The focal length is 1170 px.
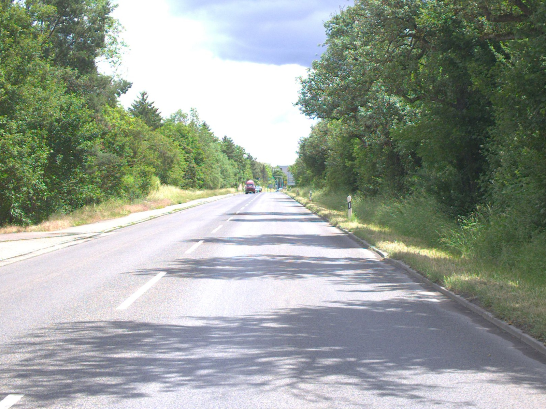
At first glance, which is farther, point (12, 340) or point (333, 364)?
point (12, 340)

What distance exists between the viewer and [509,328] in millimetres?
12391

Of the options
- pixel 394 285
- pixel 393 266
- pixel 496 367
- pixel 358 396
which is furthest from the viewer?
pixel 393 266

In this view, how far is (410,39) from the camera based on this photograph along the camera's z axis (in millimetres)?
31766

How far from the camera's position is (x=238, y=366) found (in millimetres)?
9843

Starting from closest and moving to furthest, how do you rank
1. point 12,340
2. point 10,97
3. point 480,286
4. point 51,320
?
point 12,340
point 51,320
point 480,286
point 10,97

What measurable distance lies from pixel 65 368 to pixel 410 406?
10.4ft

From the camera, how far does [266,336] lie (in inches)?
460

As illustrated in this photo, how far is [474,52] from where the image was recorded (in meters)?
30.3

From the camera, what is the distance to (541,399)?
8361mm

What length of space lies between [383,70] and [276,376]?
1040 inches

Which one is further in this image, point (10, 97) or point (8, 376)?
point (10, 97)

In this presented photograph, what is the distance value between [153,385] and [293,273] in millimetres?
11179

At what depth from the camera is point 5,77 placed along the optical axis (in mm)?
42108

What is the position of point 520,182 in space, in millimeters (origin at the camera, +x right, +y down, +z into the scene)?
(5655, -495, 26623)

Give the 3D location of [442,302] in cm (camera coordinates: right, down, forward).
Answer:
(223, 128, 1536)

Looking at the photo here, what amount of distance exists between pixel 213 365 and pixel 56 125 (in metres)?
43.8

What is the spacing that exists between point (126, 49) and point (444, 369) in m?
61.2

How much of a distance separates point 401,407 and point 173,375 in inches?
84.8

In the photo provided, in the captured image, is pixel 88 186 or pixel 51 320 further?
pixel 88 186

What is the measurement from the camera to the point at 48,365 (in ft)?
32.8

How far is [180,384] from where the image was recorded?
9.08 meters

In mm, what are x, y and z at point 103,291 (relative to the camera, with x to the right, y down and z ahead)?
(-2493, 1269, 17189)
